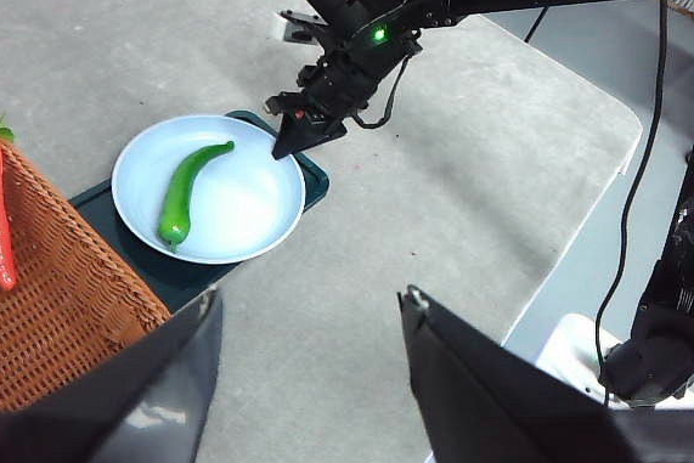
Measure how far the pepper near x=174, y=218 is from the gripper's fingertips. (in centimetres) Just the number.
44.4
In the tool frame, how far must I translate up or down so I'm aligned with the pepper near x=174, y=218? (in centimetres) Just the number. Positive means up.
-14.5
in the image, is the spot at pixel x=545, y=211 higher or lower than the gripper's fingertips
higher
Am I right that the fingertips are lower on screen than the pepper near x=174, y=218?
yes
